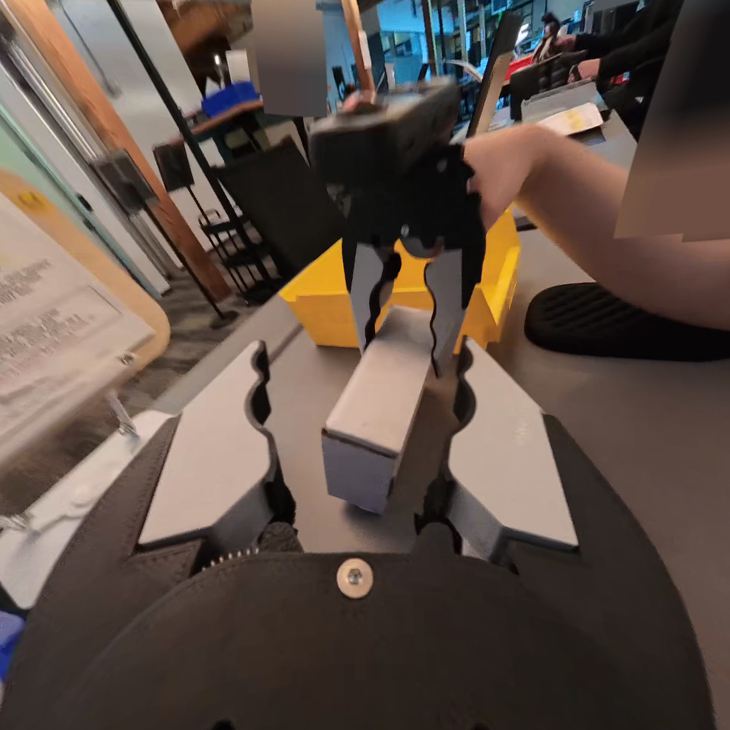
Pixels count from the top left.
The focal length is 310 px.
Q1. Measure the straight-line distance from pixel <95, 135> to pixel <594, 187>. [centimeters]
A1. 321.8 cm.

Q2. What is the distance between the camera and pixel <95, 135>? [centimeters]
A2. 217.5 cm.

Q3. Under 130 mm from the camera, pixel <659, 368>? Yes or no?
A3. No.

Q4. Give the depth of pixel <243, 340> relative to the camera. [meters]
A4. 0.598 m.

